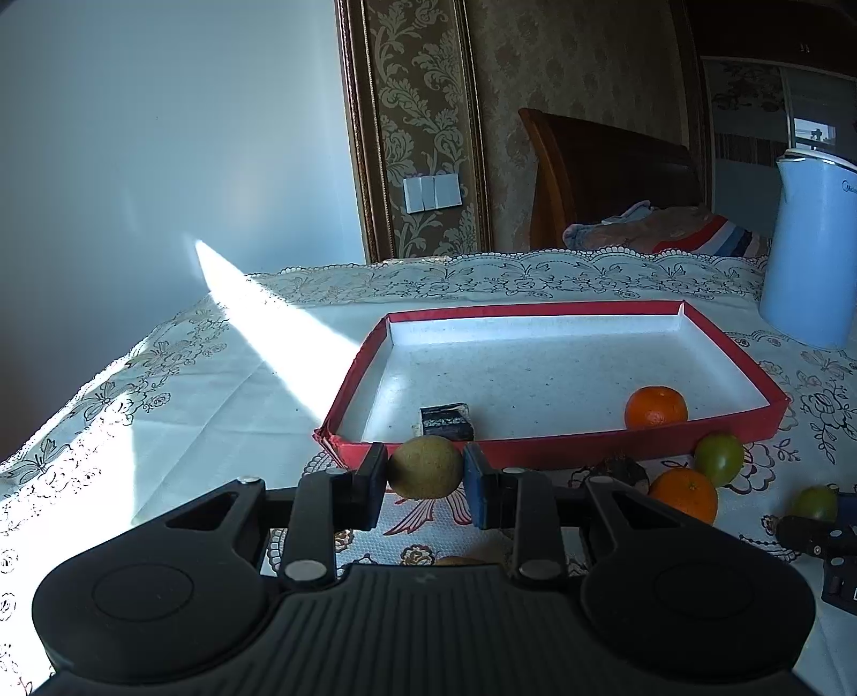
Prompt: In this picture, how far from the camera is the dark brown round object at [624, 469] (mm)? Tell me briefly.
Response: That's 179 millimetres.

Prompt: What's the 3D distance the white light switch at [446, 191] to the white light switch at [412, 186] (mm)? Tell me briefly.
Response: Just about 109 millimetres.

